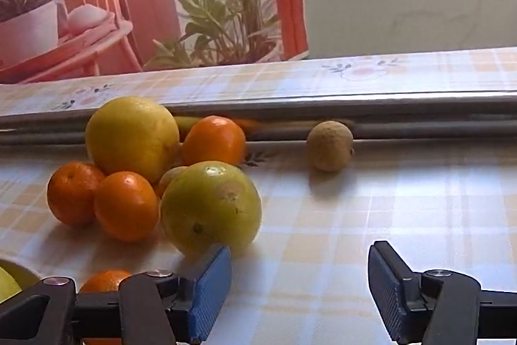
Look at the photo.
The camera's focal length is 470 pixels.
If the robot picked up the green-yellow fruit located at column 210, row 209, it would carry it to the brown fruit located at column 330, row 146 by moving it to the right in the frame.
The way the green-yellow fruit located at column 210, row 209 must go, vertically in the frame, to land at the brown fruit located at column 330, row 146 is up.
